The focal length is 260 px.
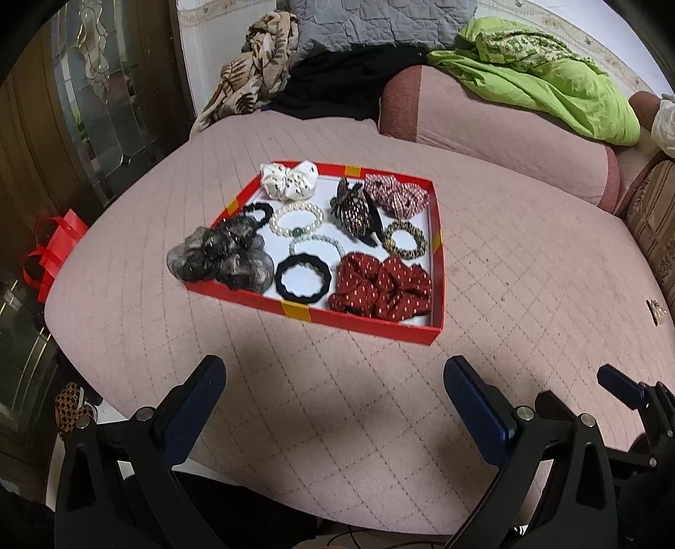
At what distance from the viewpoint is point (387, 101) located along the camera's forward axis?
0.549m

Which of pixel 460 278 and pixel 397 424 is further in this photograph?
pixel 460 278

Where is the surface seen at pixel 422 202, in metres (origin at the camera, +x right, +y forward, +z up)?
(0.119, 0.331, 0.110)

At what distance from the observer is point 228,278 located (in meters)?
0.216

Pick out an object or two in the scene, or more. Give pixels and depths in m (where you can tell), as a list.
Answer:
- red tray [437,269]: 0.256 m
- pink quilted bed [527,269]: 0.288 m
- red dotted scrunchie [381,285]: 0.236 m
- black hair tie [303,279]
- grey scrunchie [219,257]: 0.214 m
- white scrunchie [289,179]: 0.322 m

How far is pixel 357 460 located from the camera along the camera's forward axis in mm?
163

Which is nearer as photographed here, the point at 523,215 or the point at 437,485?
the point at 437,485

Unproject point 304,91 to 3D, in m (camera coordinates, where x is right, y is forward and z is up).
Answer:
(-0.090, 0.595, 0.546)

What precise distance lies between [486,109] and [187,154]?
76.6 centimetres

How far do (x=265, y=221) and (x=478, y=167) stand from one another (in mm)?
478

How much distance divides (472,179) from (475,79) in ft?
0.959

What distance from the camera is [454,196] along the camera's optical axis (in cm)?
38.6

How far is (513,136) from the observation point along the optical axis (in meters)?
0.466

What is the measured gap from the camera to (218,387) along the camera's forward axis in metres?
0.095

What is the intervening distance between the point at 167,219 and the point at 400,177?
1.254 ft

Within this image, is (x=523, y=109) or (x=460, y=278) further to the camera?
(x=523, y=109)

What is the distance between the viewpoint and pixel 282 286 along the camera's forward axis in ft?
0.823

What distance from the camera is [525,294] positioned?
26.1 cm
